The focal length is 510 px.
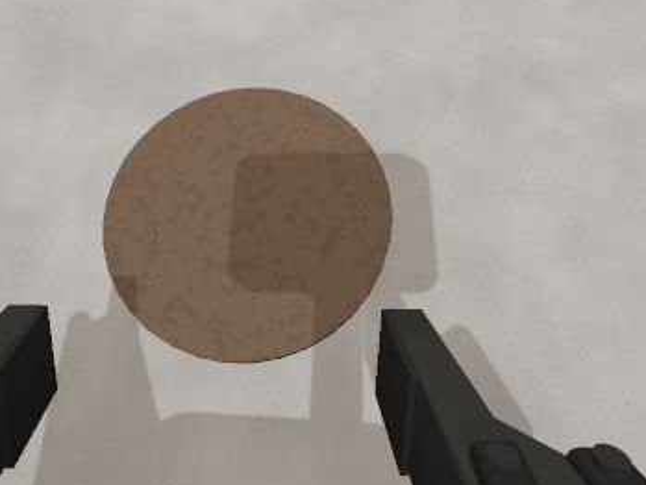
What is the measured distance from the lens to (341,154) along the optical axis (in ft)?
0.59

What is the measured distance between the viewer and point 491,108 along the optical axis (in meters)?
0.19

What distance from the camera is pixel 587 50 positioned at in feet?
0.65

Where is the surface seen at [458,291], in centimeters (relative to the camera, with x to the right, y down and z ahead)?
(4.1, 1.4, 17.0)

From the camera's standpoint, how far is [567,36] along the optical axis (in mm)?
200

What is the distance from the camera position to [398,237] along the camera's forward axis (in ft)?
0.57

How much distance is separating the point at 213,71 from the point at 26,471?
15.2 cm

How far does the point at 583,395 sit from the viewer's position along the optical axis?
0.16 metres

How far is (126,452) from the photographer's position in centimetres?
15.4

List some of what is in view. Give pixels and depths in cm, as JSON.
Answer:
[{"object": "coaster", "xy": [247, 224], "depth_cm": 17.2}]

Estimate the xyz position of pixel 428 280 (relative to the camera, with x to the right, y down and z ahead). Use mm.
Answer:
(32, 11, 171)

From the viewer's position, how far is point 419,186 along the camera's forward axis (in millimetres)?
181
